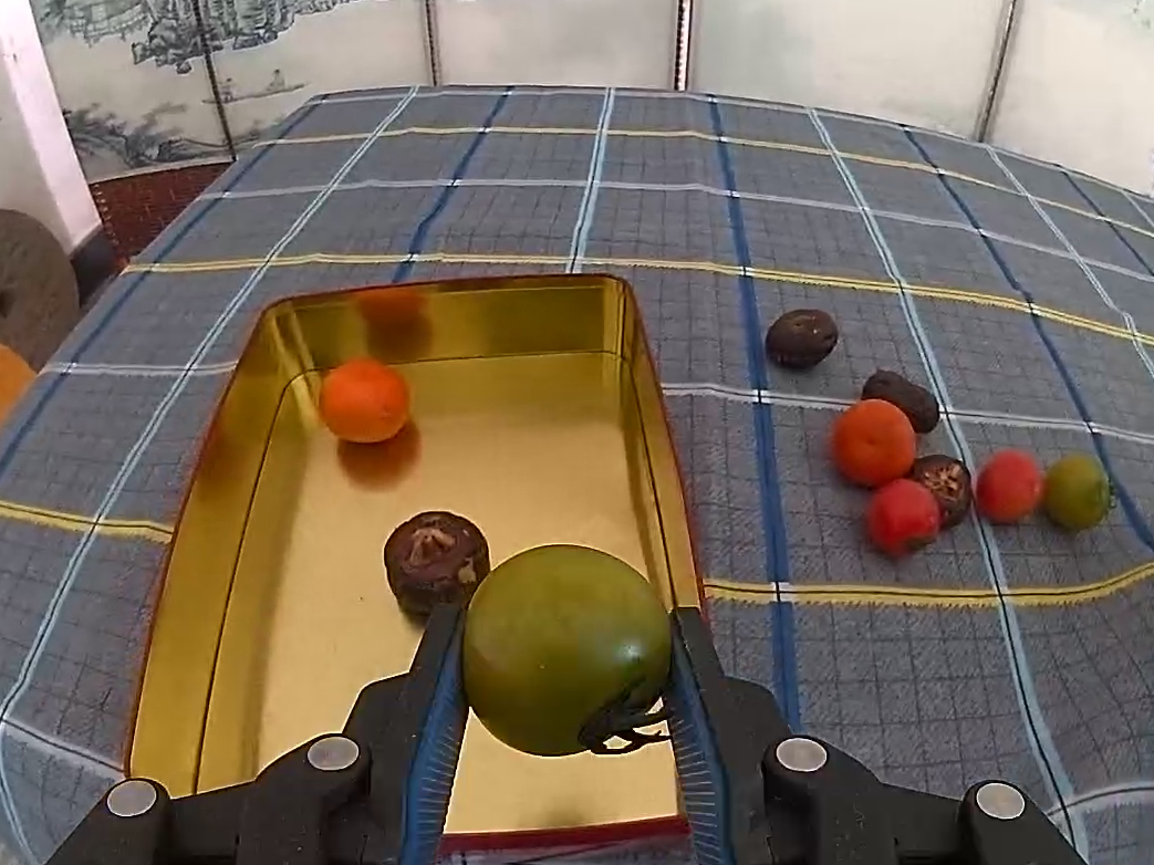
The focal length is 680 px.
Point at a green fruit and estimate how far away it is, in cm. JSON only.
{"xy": [569, 634], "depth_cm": 10.5}
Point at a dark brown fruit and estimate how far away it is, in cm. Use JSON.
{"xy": [434, 559], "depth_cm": 23.5}
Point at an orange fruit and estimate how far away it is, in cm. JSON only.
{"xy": [870, 439], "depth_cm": 26.8}
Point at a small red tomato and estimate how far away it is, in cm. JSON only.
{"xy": [901, 514], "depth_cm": 24.5}
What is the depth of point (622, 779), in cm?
20.5
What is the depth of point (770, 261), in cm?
40.4
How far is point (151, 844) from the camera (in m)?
0.056
